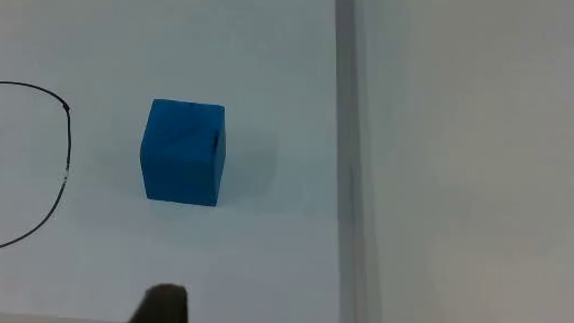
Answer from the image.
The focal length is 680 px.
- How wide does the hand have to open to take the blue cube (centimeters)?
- 5.6 cm
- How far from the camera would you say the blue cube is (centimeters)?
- 42.9 cm
